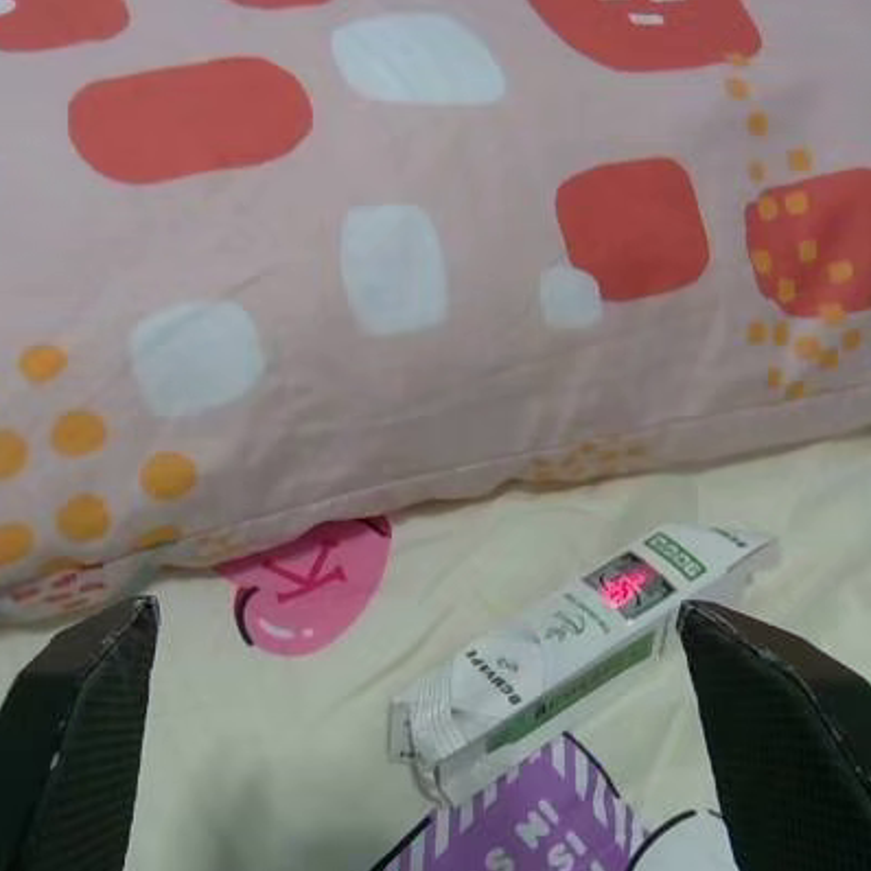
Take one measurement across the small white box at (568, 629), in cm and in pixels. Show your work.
Actual size ≈ 3.7 cm
Edges: (544, 597), (607, 681)
Apparent size = √((607 - 544)² + (681 - 597)²) = 105 px
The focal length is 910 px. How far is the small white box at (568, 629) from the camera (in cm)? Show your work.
Distance from the camera = focal length · actual size / apparent size = 910 · 3.7 / 105 = 32.1 cm
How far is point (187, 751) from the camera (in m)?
0.310
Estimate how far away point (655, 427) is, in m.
0.351
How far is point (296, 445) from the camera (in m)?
0.294
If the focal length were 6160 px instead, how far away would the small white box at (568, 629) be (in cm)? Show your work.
Distance from the camera = focal length · actual size / apparent size = 6160 · 3.7 / 105 = 217.1 cm
